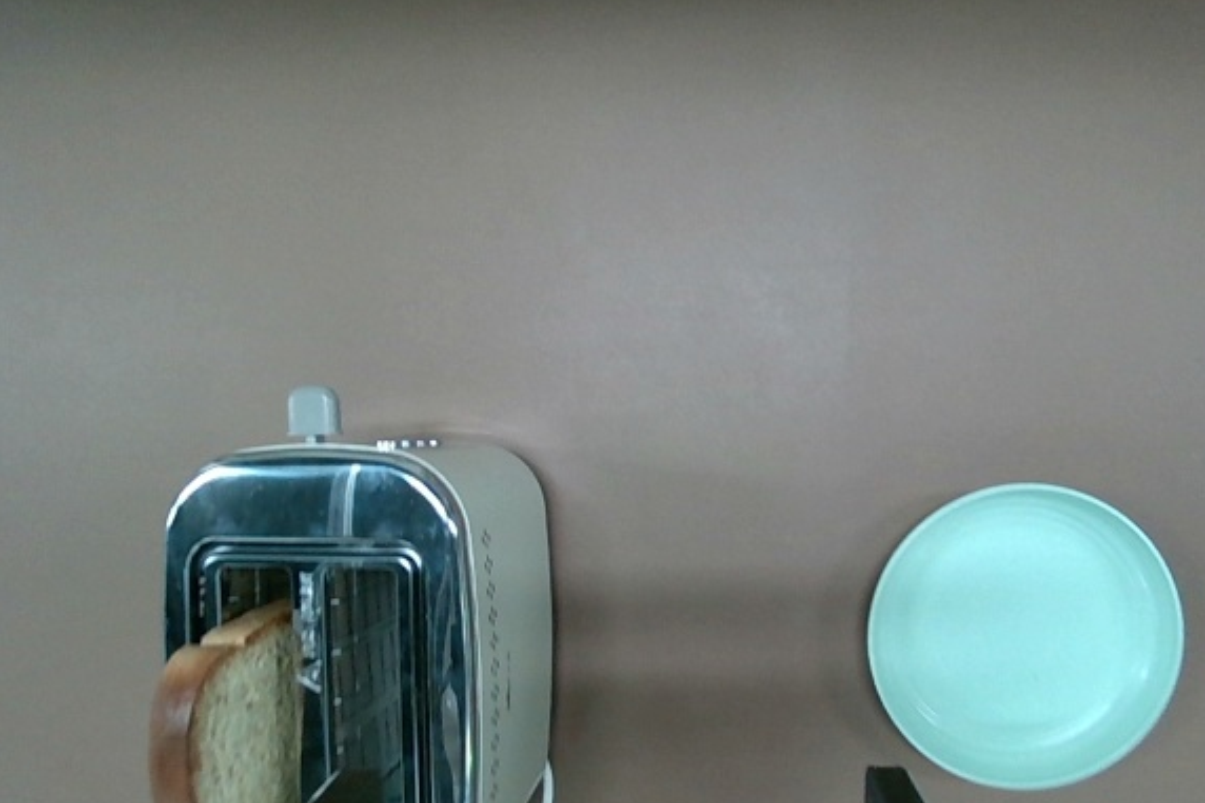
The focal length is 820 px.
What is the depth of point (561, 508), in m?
0.56
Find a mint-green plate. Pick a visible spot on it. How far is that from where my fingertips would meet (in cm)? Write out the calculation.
Where the fingertips would meet: pixel (627, 783), depth ≈ 16.4 cm
Mint-green plate: pixel (1024, 618), depth ≈ 53.6 cm
Ahead = object depth - fingertip depth = 53.6 - 16.4 = 37.2 cm
Right of the fingertips ≈ 23.9 cm
Down from the fingertips ≈ 3.3 cm
Straight-line distance = √(ahead² + right² + down²) = √(37.2² + 23.9² + 3.3²) = 44.3 cm
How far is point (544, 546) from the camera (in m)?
0.53
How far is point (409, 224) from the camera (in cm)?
55.2
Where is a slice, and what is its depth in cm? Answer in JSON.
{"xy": [224, 745], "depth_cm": 36.2}
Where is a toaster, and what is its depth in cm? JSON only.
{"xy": [407, 551], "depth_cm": 37.9}
